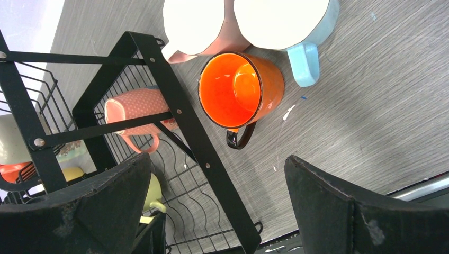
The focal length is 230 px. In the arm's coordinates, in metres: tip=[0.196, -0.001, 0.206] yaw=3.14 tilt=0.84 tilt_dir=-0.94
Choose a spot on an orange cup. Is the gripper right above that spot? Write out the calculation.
Orange cup: at (240, 89)
Where the gripper would land: (299, 114)
Error right in the image ≈ -0.087 m
Error up in the image ≈ 0.031 m
Image right, in the arm's axes = (cos(yaw), sin(yaw)) = (cos(3.14), sin(3.14)) = (-1.000, 0.002)
Image up, in the arm's axes = (-sin(yaw), cos(yaw)) = (-0.002, -1.000)
Move = error right · image right + error up · image up = -0.087 · (-1.000, 0.002) + 0.031 · (-0.002, -1.000) = (0.087, -0.031) m
New position = tip + move = (0.196, -0.001) + (0.087, -0.031) = (0.283, -0.032) m
Length of the move = √(0.087² + (-0.031)²) = 0.092 m
Lined up (within 0.02 m)? 0.092 ≥ 0.02, so no
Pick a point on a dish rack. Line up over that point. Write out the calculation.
Dish rack: at (210, 227)
Where the gripper would land: (299, 114)
Error right in the image ≈ -0.142 m
Error up in the image ≈ -0.224 m
Image right, in the arm's axes = (cos(yaw), sin(yaw)) = (cos(3.14), sin(3.14)) = (-1.000, 0.002)
Image up, in the arm's axes = (-sin(yaw), cos(yaw)) = (-0.002, -1.000)
Move = error right · image right + error up · image up = -0.142 · (-1.000, 0.002) + (-0.224) · (-0.002, -1.000) = (0.142, 0.224) m
New position = tip + move = (0.196, -0.001) + (0.142, 0.224) = (0.338, 0.223) m
Length of the move = √(0.142² + 0.224²) = 0.265 m
Lined up to begin with (within 0.02 m)? 0.265 ≥ 0.02, so no
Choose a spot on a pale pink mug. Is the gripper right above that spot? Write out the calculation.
Pale pink mug: at (141, 102)
Where the gripper would land: (299, 114)
Error right in the image ≈ -0.195 m
Error up in the image ≈ 0.014 m
Image right, in the arm's axes = (cos(yaw), sin(yaw)) = (cos(3.14), sin(3.14)) = (-1.000, 0.002)
Image up, in the arm's axes = (-sin(yaw), cos(yaw)) = (-0.002, -1.000)
Move = error right · image right + error up · image up = -0.195 · (-1.000, 0.002) + 0.014 · (-0.002, -1.000) = (0.195, -0.014) m
New position = tip + move = (0.196, -0.001) + (0.195, -0.014) = (0.391, -0.015) m
Length of the move = √(0.195² + (-0.014)²) = 0.196 m
Lined up (within 0.02 m)? 0.196 ≥ 0.02, so no
